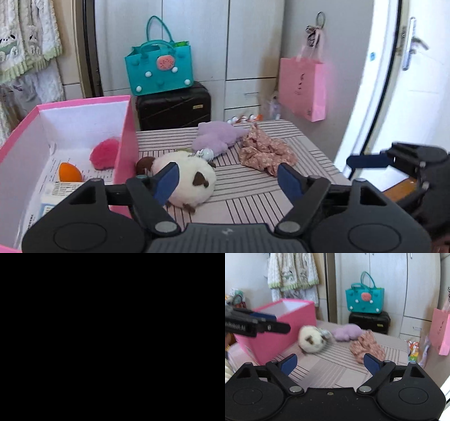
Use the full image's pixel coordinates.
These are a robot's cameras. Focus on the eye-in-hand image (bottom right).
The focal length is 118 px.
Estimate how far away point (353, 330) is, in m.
0.391
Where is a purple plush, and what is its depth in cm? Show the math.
Location: (345, 333)
Edge pixels: (333, 336), (361, 329)
Size in the image = √((361 − 333)² + (336 − 329)²) = 29 px
Physical size ≈ 10.1 cm
Distance = focal length × physical size / size in the image = 118 × 10.1 / 29 = 41.1 cm
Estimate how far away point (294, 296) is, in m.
1.631
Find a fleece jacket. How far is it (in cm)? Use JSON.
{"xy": [292, 267], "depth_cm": 103.5}
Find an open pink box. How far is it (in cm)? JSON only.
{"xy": [294, 317], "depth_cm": 36.9}
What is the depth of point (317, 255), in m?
1.223
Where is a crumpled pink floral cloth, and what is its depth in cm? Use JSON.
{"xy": [366, 347], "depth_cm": 32.4}
